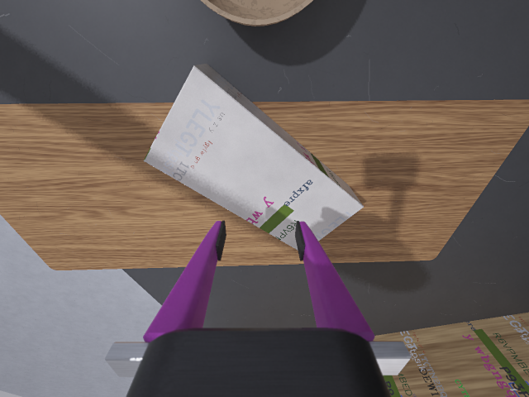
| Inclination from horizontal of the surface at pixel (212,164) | 0° |
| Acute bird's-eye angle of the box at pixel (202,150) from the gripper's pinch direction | 38° |
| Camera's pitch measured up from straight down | 35° |
